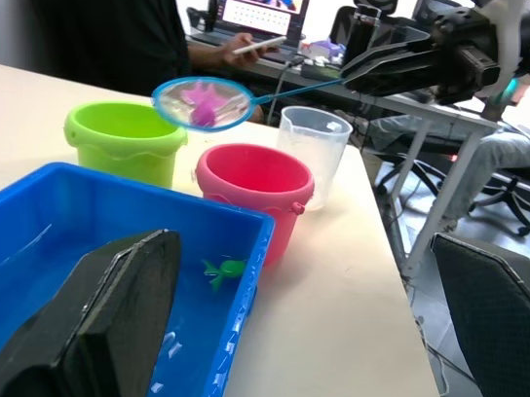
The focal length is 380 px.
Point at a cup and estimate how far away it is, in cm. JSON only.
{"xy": [313, 134], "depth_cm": 38.8}
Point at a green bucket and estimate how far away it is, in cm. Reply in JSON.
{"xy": [120, 138], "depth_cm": 32.6}
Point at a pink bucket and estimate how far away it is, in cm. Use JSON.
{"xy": [244, 175], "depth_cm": 37.4}
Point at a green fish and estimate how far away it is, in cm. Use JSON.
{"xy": [231, 270], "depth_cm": 30.3}
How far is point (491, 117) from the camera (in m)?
1.119
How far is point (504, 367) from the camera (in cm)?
6.8
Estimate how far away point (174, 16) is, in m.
0.965
